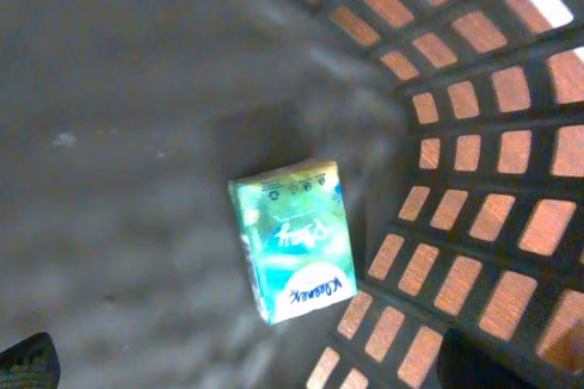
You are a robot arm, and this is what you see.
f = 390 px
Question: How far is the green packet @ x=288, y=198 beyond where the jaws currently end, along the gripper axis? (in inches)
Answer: 4.0 inches

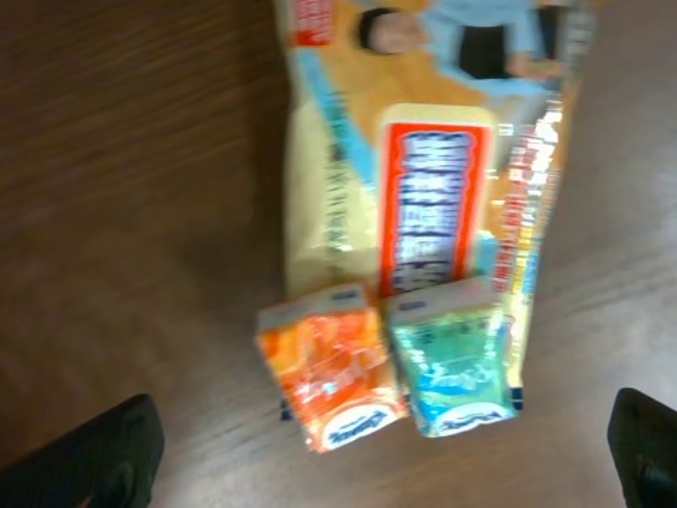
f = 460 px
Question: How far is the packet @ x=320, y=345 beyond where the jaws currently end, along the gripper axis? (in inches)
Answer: 3.6 inches

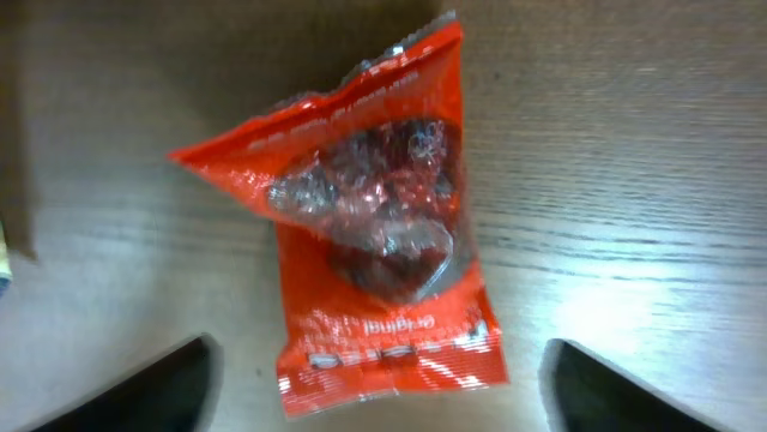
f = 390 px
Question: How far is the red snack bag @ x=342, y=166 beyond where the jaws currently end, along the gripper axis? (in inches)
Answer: 1.9 inches

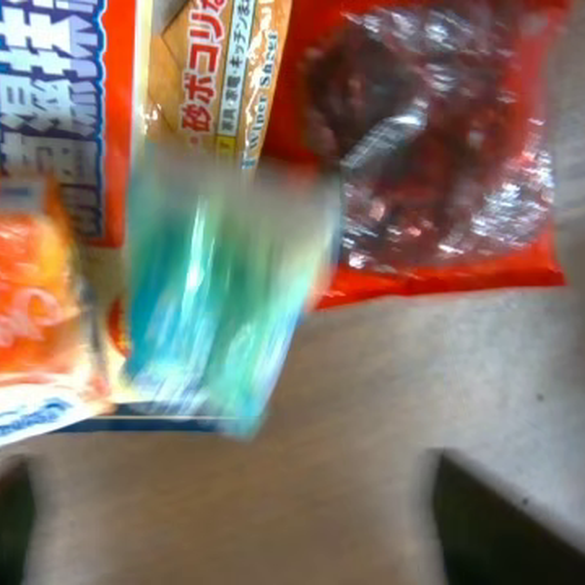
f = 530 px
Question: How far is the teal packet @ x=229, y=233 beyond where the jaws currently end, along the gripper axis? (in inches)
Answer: 2.4 inches

